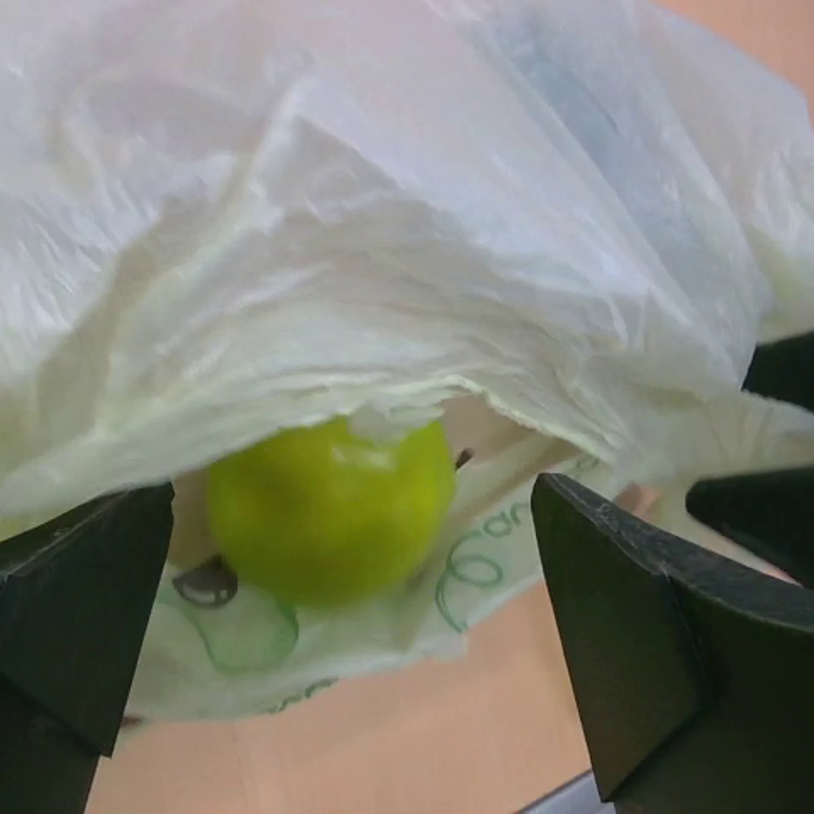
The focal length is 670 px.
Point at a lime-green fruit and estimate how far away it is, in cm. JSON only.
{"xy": [329, 507], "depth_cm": 17.8}
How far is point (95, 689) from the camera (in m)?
0.112
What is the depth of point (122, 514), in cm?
12.4
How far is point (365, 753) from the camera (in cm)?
24.6
